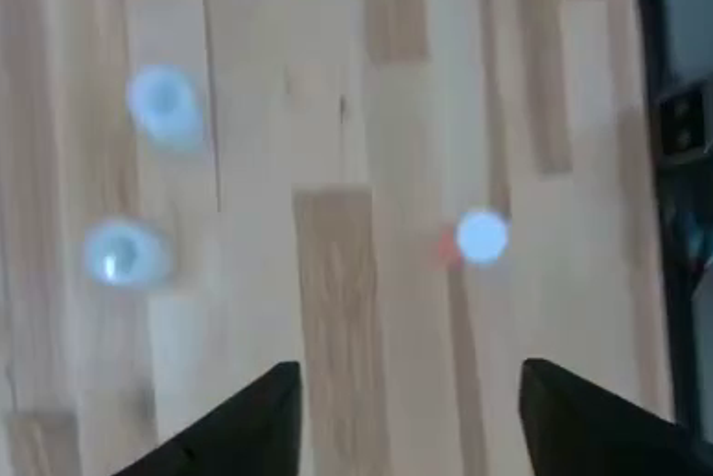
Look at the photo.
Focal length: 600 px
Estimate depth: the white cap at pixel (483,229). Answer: 30.6cm.
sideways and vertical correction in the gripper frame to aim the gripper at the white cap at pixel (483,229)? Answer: It's 5.5cm to the right and 2.2cm down in the gripper's frame.
